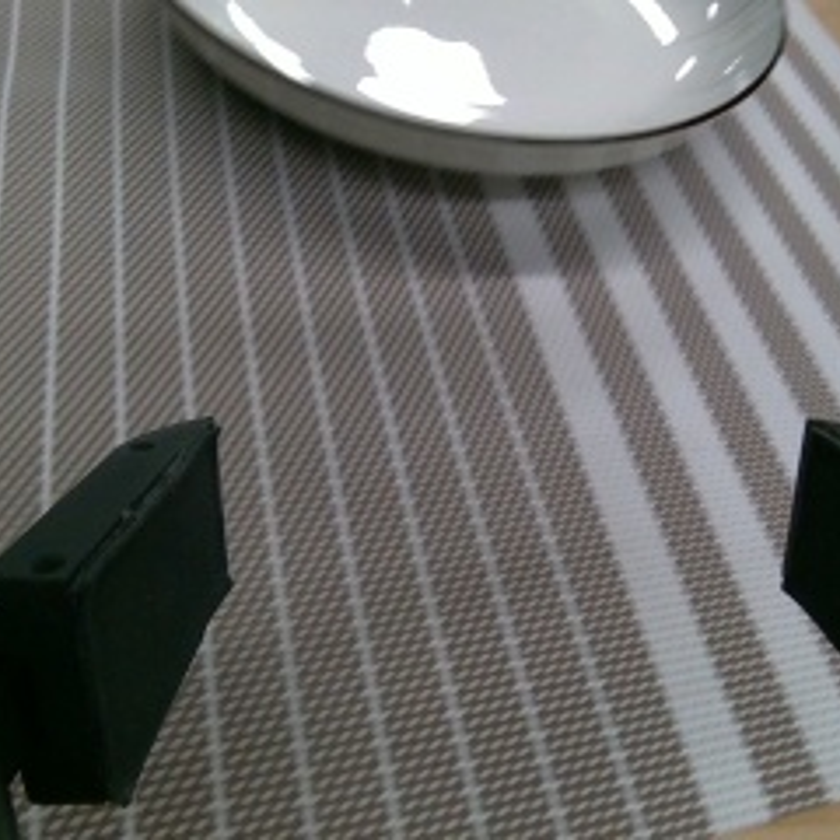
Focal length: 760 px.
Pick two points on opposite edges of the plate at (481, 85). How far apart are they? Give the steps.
Actual size: about 12.3 cm
Opposite edges: (236, 87), (754, 87)
Size in pixels = 754 - 236 = 518 px
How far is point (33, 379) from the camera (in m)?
0.15
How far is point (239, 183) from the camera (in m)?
0.18
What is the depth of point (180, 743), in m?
0.12
